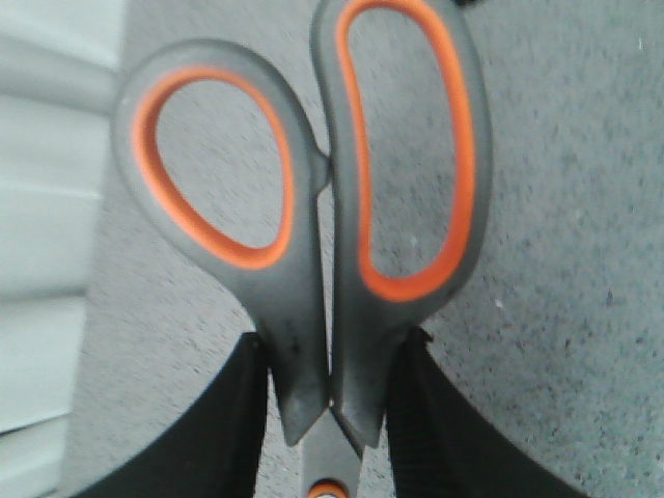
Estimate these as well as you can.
<question>Give me the depth of pixel (418, 470). Use cm.</question>
<answer>8.4 centimetres.</answer>
<question>Along the viewing direction, how far away is pixel (631, 388)? Use cm.</question>
<answer>26.7 centimetres.</answer>
<question>i need the depth for pixel (589, 237)
Use cm.</question>
<answer>27.9 centimetres.</answer>
<question>Tell me which of pixel (301, 341) and pixel (32, 40) sits nearer to the lens.</question>
<answer>Pixel (301, 341).</answer>
<question>Pick the farther one: pixel (6, 215) or pixel (256, 65).</question>
<answer>Pixel (6, 215).</answer>
